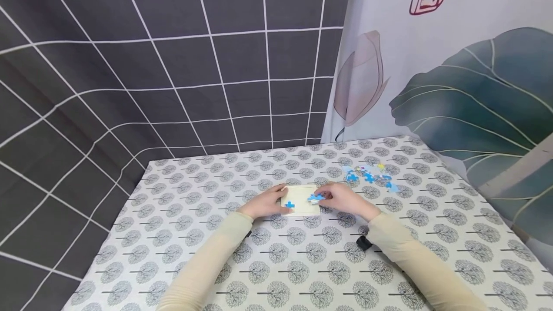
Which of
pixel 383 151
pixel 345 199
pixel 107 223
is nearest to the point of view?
pixel 345 199

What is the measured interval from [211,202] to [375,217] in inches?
17.26

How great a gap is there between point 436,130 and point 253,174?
2.088 ft

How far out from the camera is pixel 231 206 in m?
0.595

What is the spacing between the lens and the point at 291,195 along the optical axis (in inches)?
24.10

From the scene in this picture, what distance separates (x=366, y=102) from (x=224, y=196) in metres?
0.546

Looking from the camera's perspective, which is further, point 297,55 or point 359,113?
point 359,113

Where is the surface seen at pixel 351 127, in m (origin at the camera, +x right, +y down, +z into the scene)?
(0.262, -0.109, 0.720)

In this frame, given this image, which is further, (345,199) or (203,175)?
(203,175)

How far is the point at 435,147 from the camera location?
0.700 meters

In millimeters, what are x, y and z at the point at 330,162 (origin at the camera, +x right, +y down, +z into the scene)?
(181, 27, 693)

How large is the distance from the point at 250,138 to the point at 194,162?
0.230 metres

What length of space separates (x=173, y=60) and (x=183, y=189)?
0.413 metres

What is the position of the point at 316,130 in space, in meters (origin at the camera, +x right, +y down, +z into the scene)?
(0.141, -0.099, 0.716)

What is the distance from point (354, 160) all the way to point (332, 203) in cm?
24.5

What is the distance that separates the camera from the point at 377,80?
1.932ft

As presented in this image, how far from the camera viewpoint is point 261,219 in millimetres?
558

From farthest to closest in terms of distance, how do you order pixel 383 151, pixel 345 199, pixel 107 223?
pixel 383 151 → pixel 107 223 → pixel 345 199

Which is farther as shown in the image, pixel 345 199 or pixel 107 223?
pixel 107 223

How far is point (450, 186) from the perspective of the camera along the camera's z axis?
58.7 cm

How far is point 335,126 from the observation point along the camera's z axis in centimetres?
72.3

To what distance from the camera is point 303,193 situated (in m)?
0.612

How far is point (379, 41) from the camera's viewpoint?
50.2 centimetres
